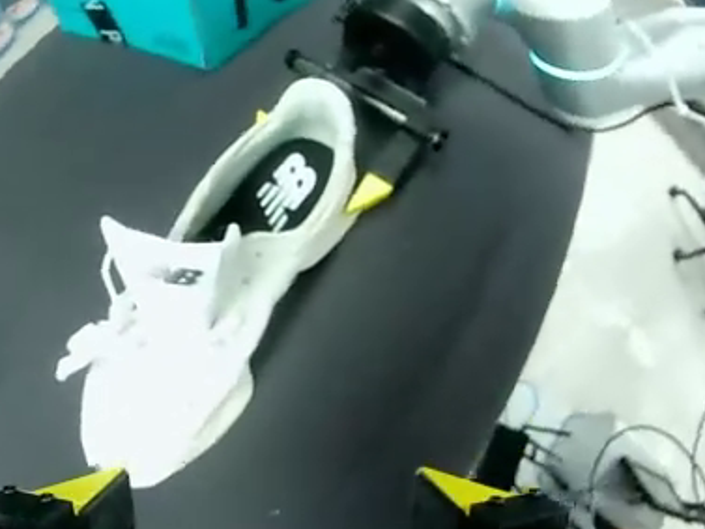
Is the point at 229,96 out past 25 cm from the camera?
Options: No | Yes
Yes
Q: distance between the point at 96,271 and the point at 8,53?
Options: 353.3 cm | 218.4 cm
218.4 cm
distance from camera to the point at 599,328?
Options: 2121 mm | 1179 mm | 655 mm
1179 mm
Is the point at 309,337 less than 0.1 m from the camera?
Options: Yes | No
No
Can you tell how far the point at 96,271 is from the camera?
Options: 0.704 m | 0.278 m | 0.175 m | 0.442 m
0.278 m
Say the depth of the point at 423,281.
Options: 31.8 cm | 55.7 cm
31.8 cm
